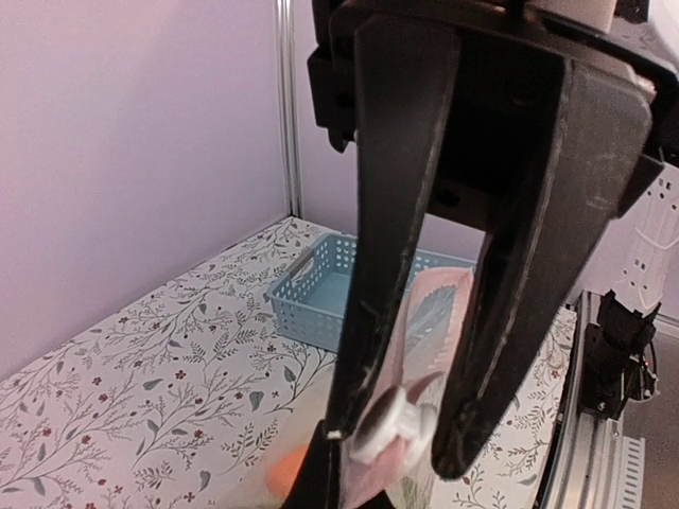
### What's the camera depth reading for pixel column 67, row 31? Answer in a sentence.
The z-distance from the camera to pixel column 67, row 31 is 38.3 centimetres.

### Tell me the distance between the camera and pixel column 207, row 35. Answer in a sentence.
In this image, the depth of pixel column 207, row 35 is roughly 60.1 centimetres.

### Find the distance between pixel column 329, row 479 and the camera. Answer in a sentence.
The camera depth at pixel column 329, row 479 is 6.7 centimetres.

